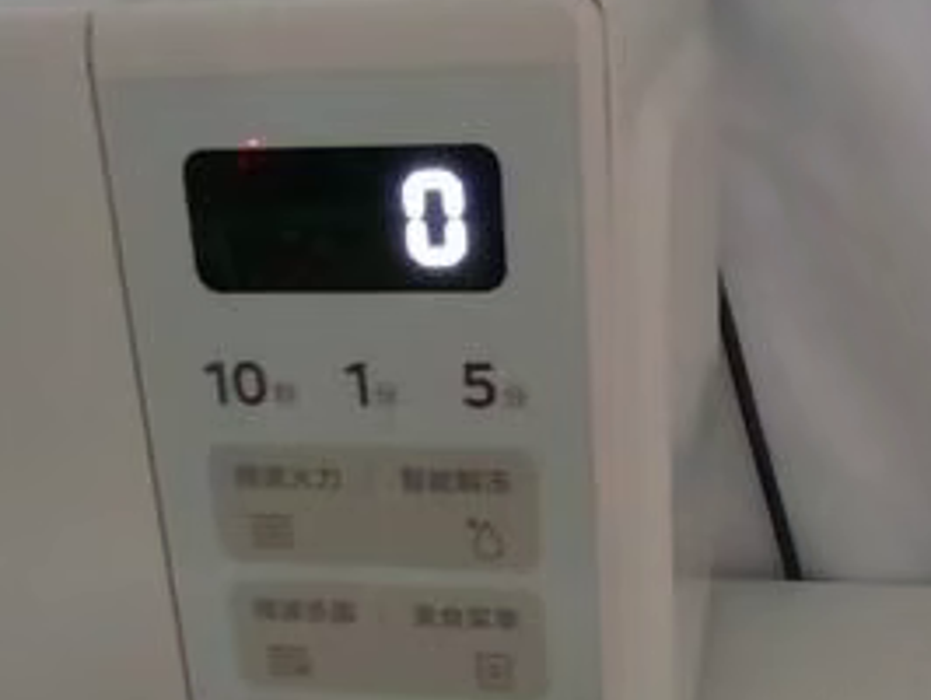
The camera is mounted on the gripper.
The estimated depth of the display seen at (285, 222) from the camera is 22.3 centimetres.
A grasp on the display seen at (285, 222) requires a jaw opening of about 2.3 centimetres.
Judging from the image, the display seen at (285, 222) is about 5.1 centimetres long.
